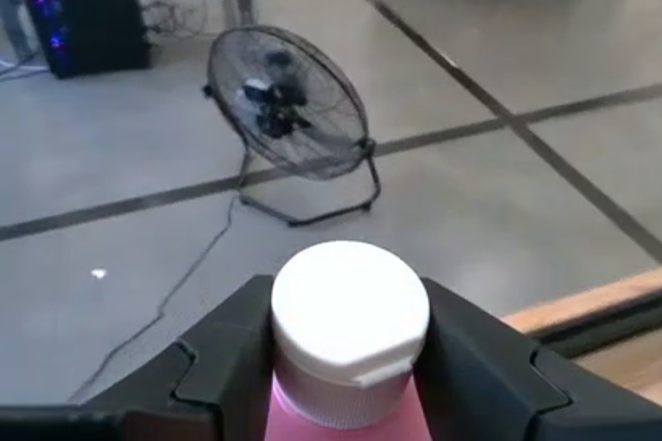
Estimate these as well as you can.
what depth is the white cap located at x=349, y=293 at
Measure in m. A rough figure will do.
Relative to the camera, the white cap located at x=349, y=293 sits at a depth of 0.09 m.

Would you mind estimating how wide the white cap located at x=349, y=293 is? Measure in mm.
To fit around the white cap located at x=349, y=293, the fingers should spread 24 mm.

